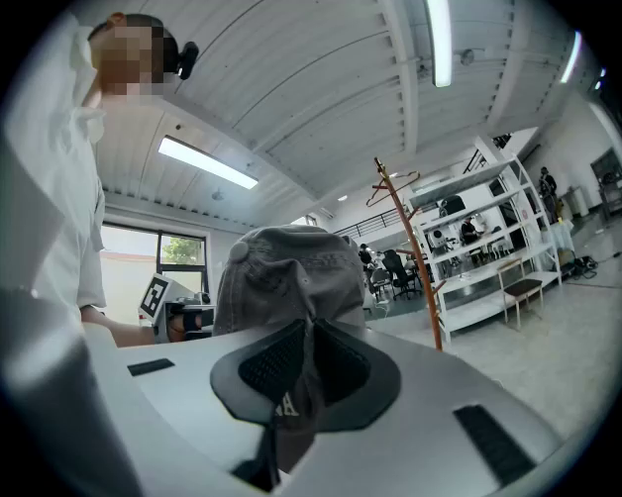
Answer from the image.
In this image, the depth of point (x=211, y=294) is roughly two hundred sixty-eight centimetres.
In this image, the depth of point (x=248, y=165) is roughly one hundred eighty-nine centimetres.
In this image, the depth of point (x=349, y=185) is roughly two hundred sixty-two centimetres.
In this image, the depth of point (x=293, y=180) is roughly two hundred twenty-eight centimetres.
In this image, the depth of point (x=222, y=243) is roughly three hundred eleven centimetres.
In this image, the depth of point (x=264, y=213) is roughly three hundred thirty-two centimetres.
Measured from the camera, point (x=301, y=177) is two hundred forty-five centimetres away.
Going straight from point (x=301, y=177) to point (x=211, y=294) covers two hundred eighty-eight centimetres.
